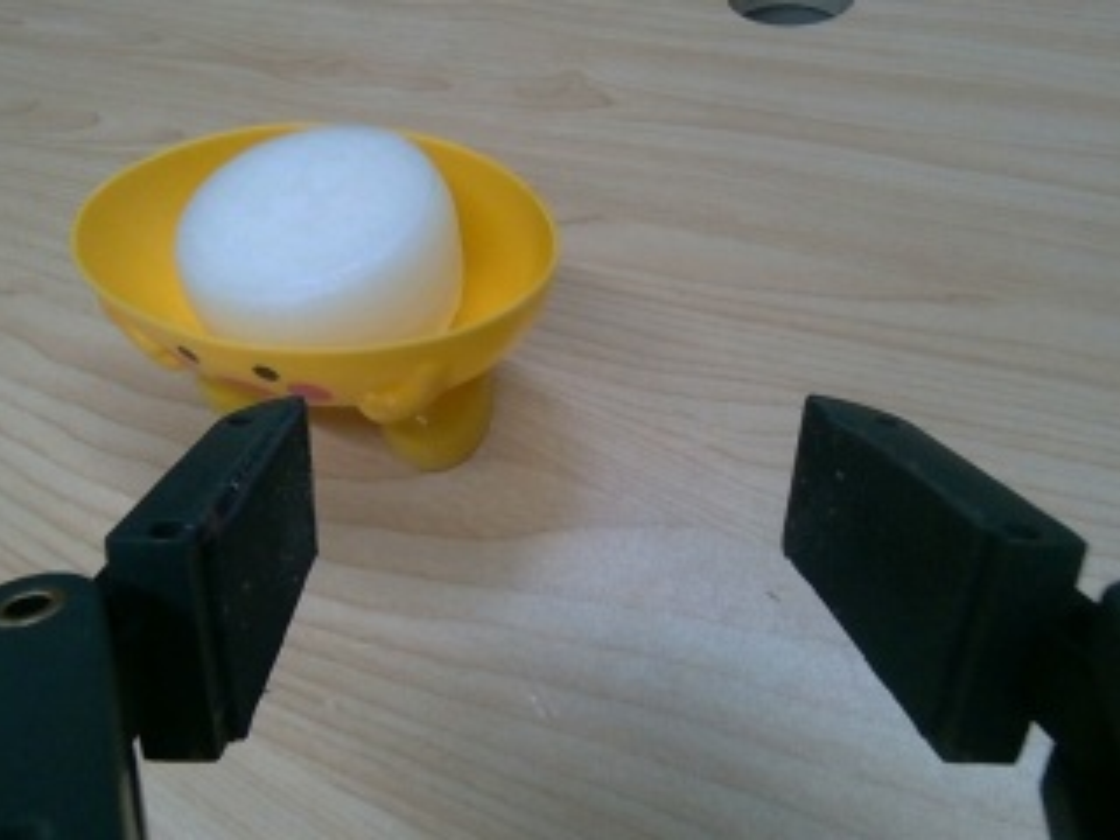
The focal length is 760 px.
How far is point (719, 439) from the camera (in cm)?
19.4
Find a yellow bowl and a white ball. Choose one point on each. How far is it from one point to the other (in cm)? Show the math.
Yellow bowl: pixel (414, 383), depth: about 16.2 cm
White ball: pixel (316, 236), depth: about 16.3 cm
Offset across the image: about 3.8 cm
Depth offset = 16.3 - 16.2 = 0.1 cm
Total distance = sqrt(offset across the image^2 + depth offset^2) = sqrt(3.8^2 + 0.1^2) = 3.8 cm
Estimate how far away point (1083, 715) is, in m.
0.065
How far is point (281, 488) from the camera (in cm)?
8.9
